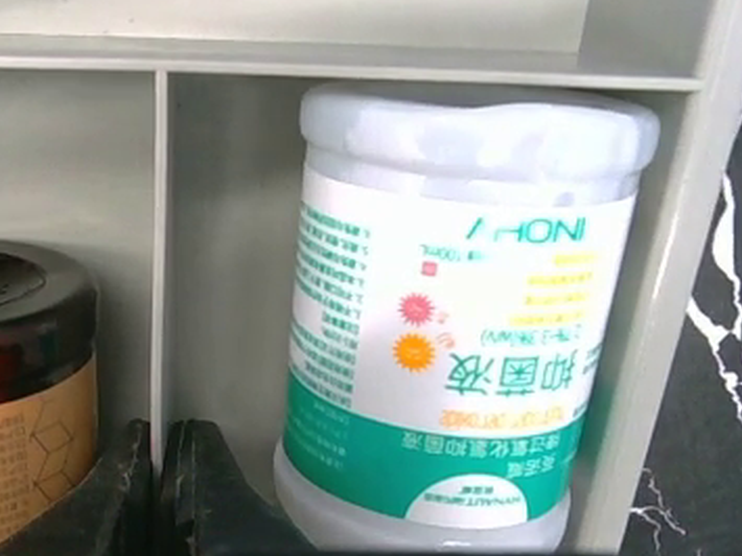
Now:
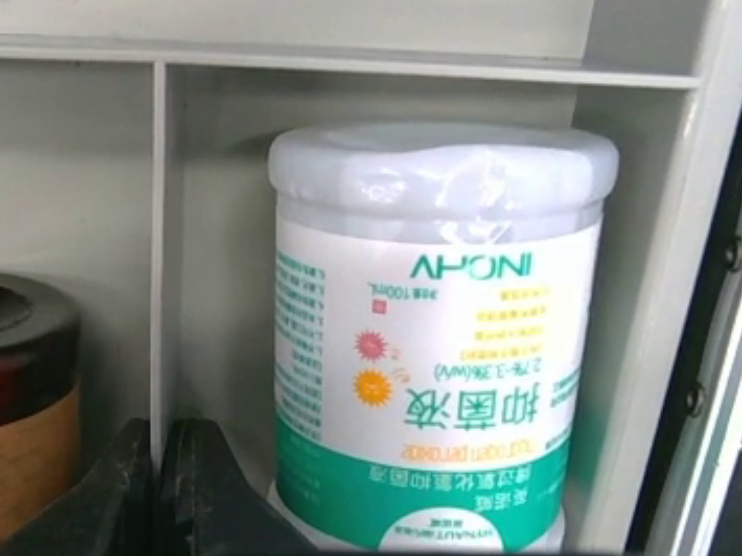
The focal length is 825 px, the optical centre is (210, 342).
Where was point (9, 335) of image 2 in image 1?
moved
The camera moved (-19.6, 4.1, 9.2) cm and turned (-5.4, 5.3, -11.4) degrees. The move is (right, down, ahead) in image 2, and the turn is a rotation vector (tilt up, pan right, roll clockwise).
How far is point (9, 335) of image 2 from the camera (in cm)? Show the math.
Same point in image 1: it moved, so can't triangulate
Depth by eye: about 11.8 cm
